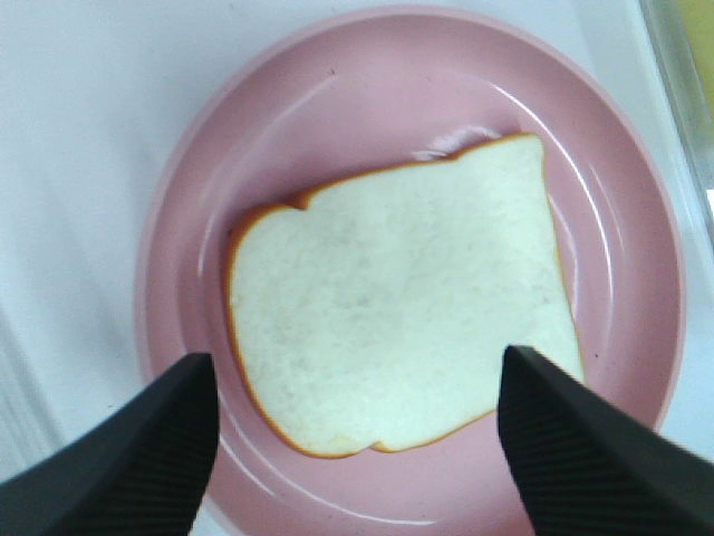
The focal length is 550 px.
Operator: Compute the depth of the point at (314, 437) in camera coordinates. [centimeters] No need to be exact.
Robot: Approx. 19 cm
Operator: The point at (315, 225) nearer to the lens than the point at (173, 450)? Yes or no?
Robot: No
Operator: Depth estimate for the point at (616, 162), please. [centimeters] No need to be exact.
Robot: Approx. 22 cm
